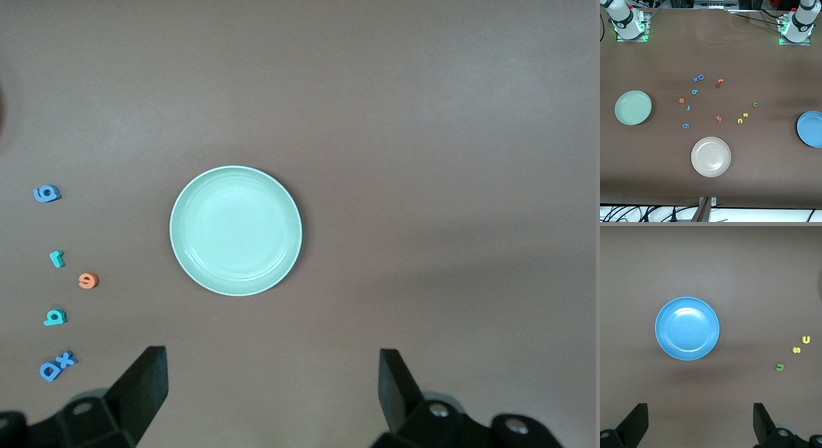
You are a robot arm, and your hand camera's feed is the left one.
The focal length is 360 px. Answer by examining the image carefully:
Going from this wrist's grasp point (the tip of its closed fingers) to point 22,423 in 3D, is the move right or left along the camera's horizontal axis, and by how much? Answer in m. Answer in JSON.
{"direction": "left", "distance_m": 0.086}

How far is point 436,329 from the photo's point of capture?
0.591 metres

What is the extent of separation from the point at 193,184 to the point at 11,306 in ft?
1.242

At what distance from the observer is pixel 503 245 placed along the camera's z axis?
0.566m

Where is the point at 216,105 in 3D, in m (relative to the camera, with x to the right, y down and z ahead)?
(-0.124, -0.177, 0.532)

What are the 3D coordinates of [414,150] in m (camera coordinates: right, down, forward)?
(0.172, -0.112, 0.542)

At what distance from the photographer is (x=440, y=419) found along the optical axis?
0.326ft

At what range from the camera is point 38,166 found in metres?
0.550

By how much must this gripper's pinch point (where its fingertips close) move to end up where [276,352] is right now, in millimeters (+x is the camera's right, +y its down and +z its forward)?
(-30, 152, 437)

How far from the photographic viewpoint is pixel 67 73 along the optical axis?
52.6cm

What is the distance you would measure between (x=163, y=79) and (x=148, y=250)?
261 millimetres

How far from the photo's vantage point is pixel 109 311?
1.936 ft

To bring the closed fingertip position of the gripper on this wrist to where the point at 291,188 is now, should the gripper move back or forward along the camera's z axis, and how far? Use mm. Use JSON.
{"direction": "forward", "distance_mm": 389}

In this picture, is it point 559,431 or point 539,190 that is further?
point 559,431

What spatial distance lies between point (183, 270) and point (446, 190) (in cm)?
43.2

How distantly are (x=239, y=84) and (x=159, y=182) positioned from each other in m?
0.192

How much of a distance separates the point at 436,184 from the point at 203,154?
35.9 cm

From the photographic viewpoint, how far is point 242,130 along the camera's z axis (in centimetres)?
53.8

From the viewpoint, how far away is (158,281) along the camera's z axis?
0.581 meters

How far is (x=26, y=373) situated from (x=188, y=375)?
27.8cm

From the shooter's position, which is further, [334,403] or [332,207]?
[334,403]

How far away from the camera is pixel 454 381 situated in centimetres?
60.6

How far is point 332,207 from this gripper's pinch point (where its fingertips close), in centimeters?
40.8

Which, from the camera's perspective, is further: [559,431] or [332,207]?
[559,431]

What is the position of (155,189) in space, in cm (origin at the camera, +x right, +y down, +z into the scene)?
(-22.4, -5.5, 55.5)
